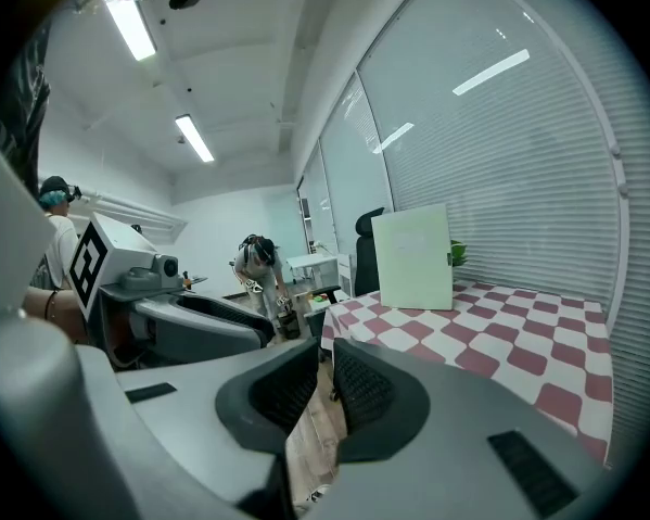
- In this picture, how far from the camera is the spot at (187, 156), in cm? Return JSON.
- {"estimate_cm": 262.0}
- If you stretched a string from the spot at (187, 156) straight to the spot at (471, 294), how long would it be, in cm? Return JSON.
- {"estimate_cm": 480.9}
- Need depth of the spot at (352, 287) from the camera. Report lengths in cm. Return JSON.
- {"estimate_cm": 152.6}
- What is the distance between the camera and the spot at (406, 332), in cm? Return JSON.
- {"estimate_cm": 38.9}
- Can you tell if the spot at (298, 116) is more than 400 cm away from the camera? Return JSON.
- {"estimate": false}
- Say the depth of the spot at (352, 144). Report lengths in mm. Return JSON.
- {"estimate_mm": 1303}
